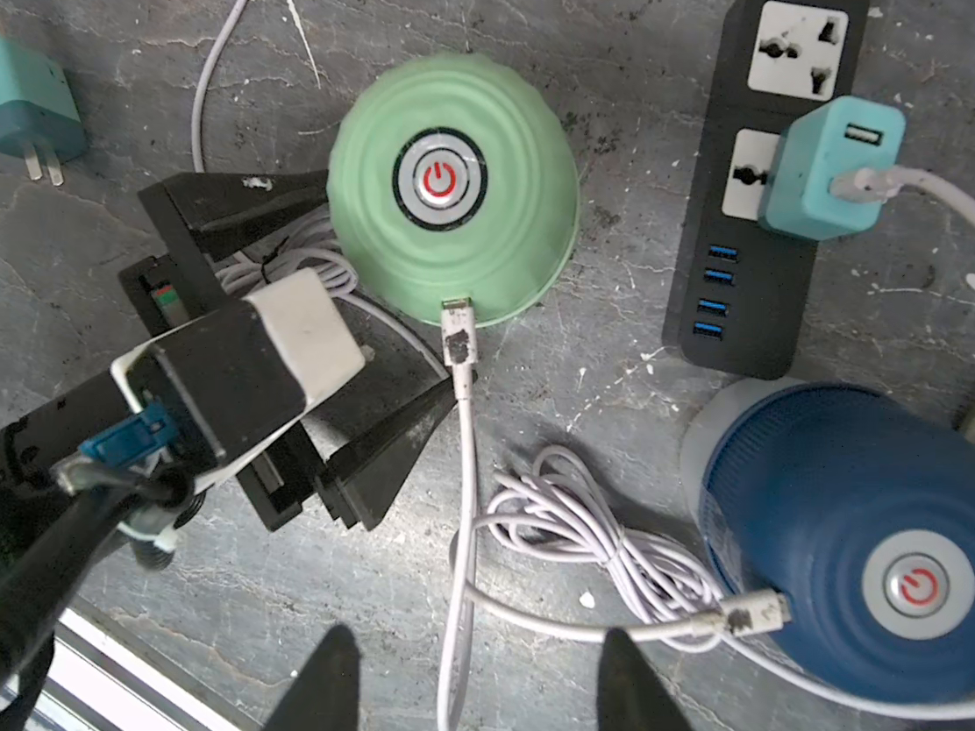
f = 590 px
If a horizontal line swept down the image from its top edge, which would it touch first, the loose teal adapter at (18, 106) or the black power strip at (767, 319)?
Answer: The loose teal adapter.
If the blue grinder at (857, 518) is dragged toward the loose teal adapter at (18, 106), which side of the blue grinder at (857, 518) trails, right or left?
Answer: Right.
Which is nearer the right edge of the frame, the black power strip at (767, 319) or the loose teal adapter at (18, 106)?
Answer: The black power strip.
